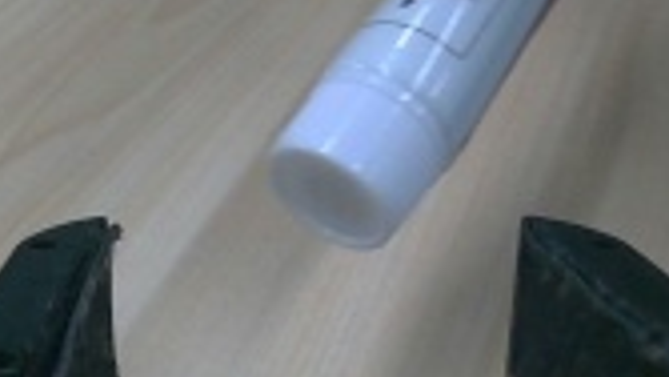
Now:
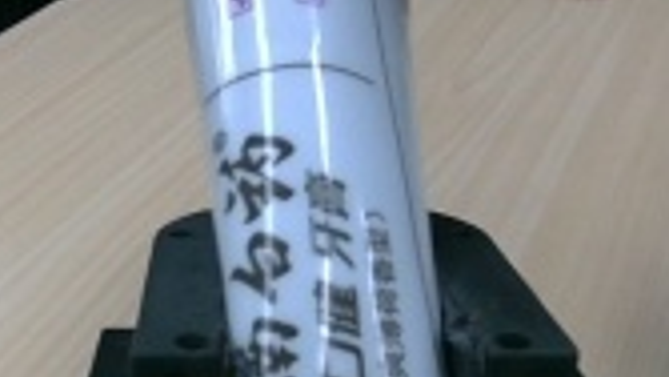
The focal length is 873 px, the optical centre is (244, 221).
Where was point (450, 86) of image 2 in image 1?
out of view
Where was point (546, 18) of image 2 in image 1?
out of view
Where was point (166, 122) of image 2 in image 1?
out of view
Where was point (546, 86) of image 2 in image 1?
out of view
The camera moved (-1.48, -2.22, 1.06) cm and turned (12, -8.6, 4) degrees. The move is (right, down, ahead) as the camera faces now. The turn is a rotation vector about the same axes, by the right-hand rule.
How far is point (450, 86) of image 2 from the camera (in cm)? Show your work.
In image 1: out of view, so can't triangulate
Depth ~ 41.9 cm
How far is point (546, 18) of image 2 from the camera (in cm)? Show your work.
In image 1: out of view, so can't triangulate
Depth ~ 46.2 cm
